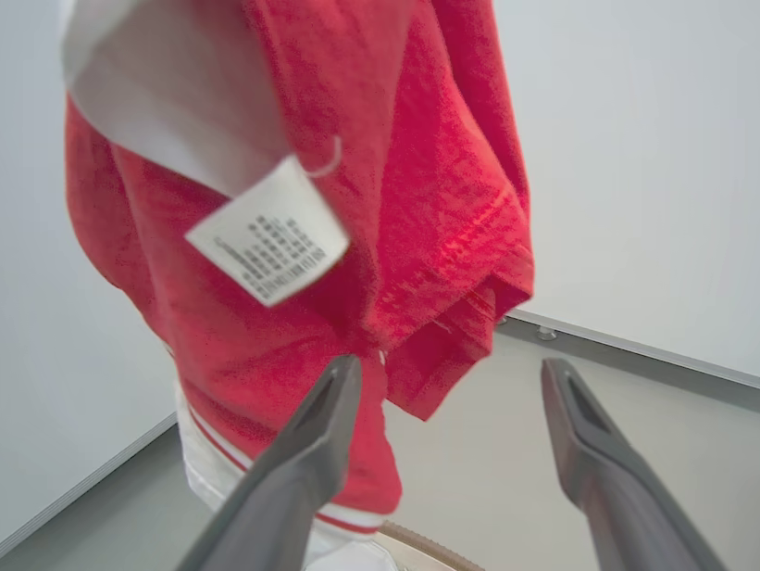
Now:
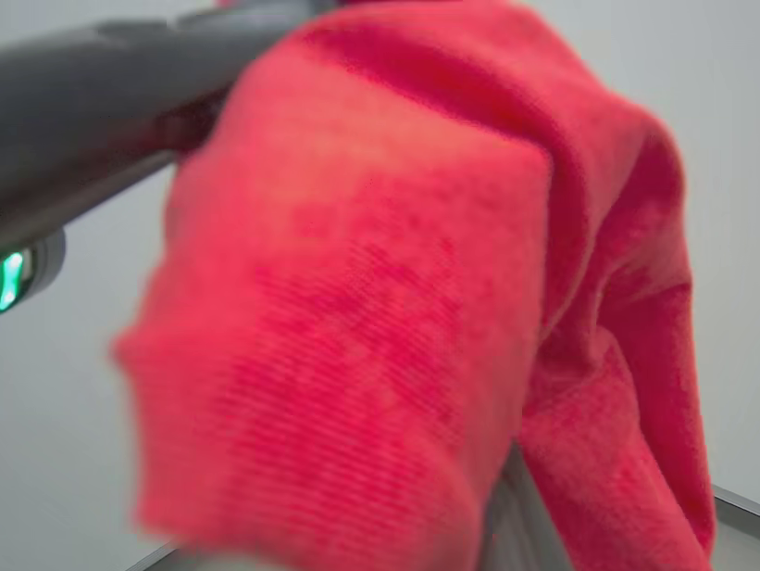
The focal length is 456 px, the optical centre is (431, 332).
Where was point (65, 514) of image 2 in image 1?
[7, 427]
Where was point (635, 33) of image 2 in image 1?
out of view
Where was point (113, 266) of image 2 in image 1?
[6, 158]
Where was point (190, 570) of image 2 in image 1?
[152, 478]
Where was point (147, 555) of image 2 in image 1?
[104, 464]
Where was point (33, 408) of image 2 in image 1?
out of view
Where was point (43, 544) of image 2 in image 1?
out of view
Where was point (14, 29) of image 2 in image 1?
out of view
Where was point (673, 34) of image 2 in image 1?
out of view
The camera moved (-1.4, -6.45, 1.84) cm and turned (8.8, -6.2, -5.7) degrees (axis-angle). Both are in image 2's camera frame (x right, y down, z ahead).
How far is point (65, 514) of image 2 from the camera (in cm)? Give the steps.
Match in image 1: (7, 427)
Lens distortion: too large to triangulate
Depth by eye ~ 47.7 cm
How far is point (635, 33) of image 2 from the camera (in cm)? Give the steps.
Match in image 1: out of view, so can't triangulate
Depth by eye ~ 49.1 cm
